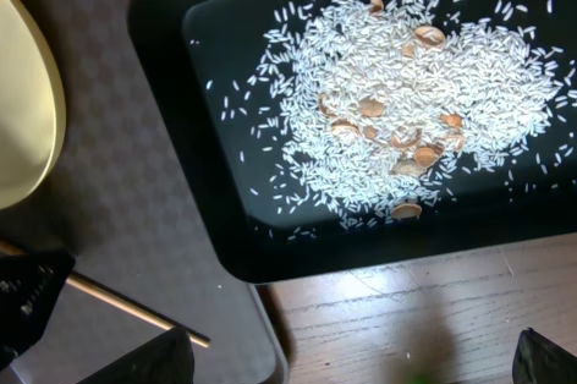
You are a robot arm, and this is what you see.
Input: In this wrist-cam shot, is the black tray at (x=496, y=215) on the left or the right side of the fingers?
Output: right
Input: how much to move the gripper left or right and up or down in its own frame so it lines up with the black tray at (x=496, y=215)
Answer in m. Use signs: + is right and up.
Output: 0.097, -0.036
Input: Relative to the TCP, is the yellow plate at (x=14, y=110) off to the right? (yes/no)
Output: no
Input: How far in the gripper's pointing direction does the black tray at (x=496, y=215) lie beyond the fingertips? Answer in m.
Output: 0.167
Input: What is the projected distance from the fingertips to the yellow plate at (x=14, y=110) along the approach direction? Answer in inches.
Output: 8.6
